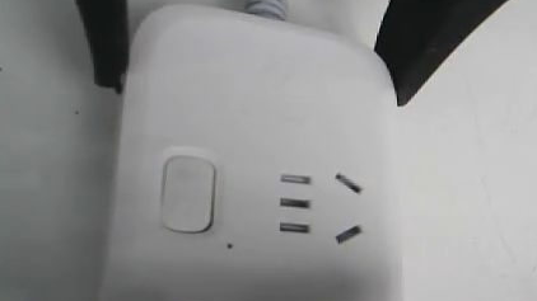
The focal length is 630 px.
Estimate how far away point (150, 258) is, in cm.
13.8
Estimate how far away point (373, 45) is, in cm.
21.2
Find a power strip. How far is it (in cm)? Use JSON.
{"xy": [252, 203], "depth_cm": 14.9}
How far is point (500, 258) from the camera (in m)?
0.212
